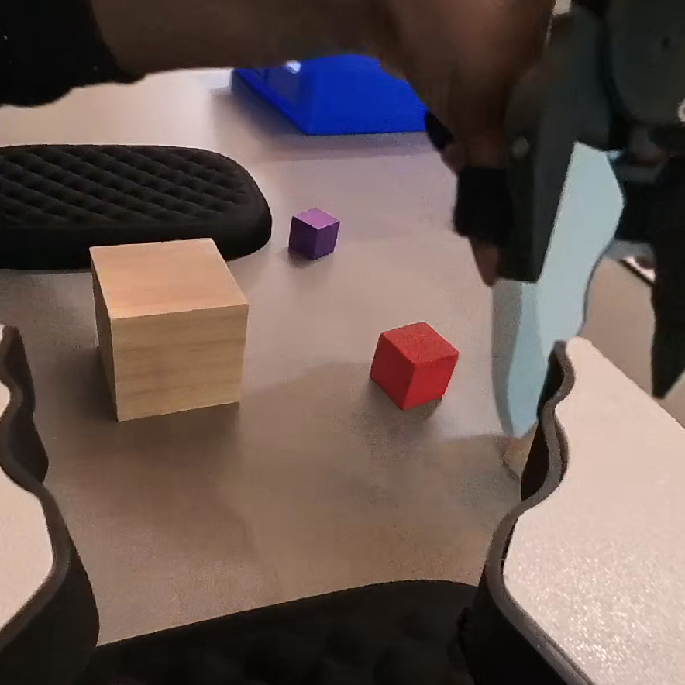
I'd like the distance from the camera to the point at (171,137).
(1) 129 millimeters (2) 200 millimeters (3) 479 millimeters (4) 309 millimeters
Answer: (3)
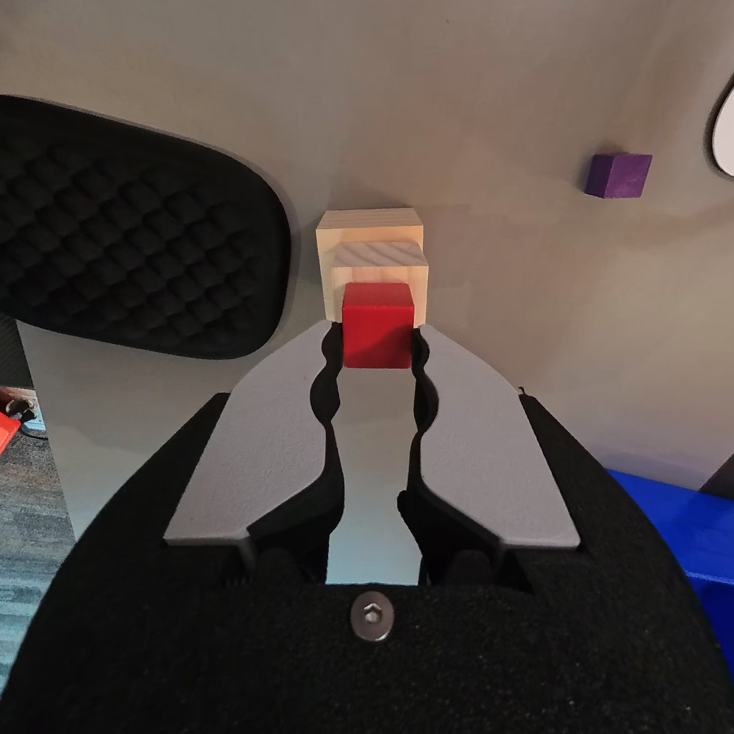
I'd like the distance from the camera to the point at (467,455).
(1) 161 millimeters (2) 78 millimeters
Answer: (2)
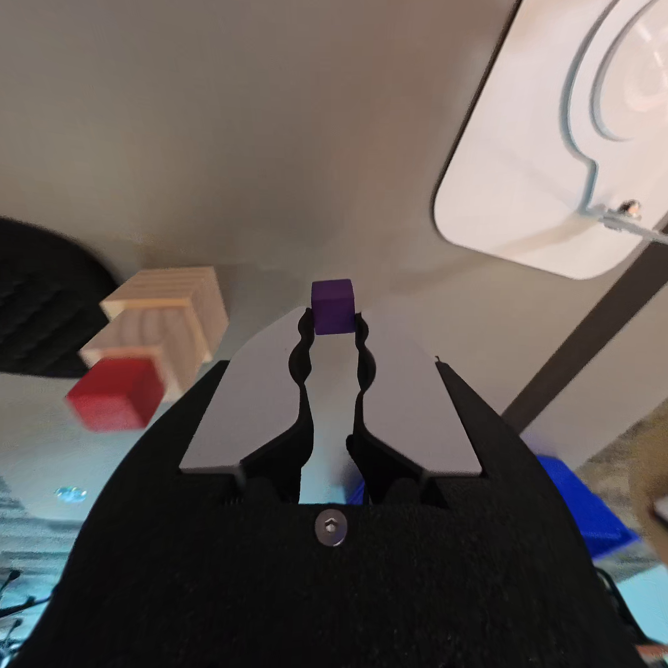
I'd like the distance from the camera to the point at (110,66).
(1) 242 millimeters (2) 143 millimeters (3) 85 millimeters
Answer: (2)
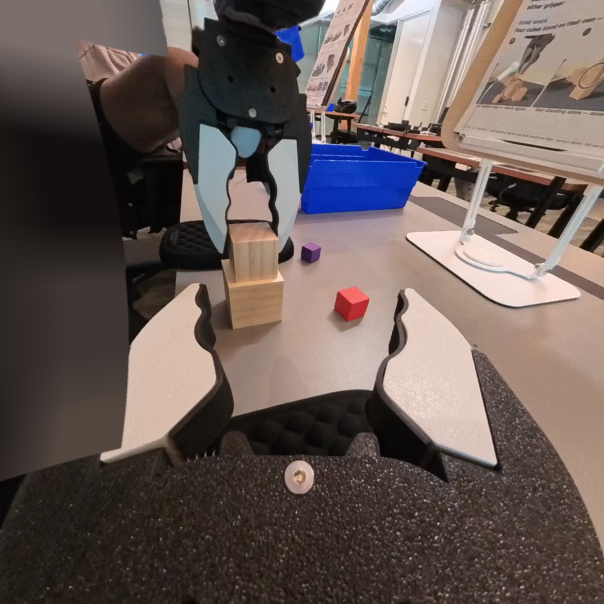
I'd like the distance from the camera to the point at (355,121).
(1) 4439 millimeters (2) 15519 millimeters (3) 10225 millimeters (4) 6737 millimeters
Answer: (1)
